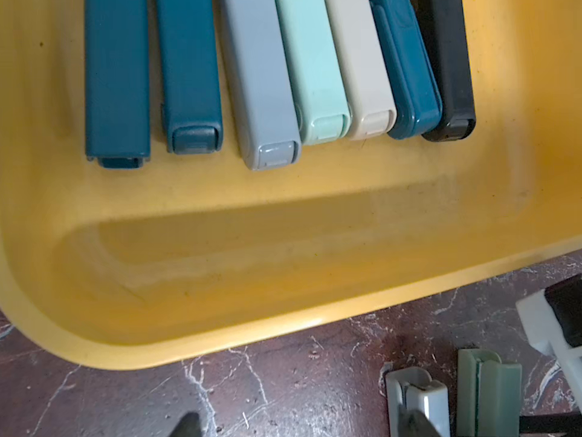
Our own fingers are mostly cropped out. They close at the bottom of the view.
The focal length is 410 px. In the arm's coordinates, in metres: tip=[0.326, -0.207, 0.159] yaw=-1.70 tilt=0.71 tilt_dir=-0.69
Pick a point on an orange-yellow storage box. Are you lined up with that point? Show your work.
Orange-yellow storage box: pixel (163, 345)
Spot straight below the gripper: (227, 356)
Gap right in the picture ≈ -0.024 m
Gap up in the picture ≈ 0.006 m
Picture right, in the arm's axes = (cos(yaw), sin(yaw)) = (cos(-1.70), sin(-1.70)) = (-0.129, -0.992)
Picture up, in the arm's axes = (-sin(yaw), cos(yaw)) = (0.992, -0.129)
Move = gap right × picture right + gap up × picture up = -0.024 × (-0.129, -0.992) + 0.006 × (0.992, -0.129) = (0.009, 0.023) m
Target = tip + move = (0.326, -0.207) + (0.009, 0.023) = (0.335, -0.184) m
Distance to move = √(0.009² + 0.023²) = 0.025 m
Lined up (within 0.02 m)? 0.025 ≥ 0.02, so no
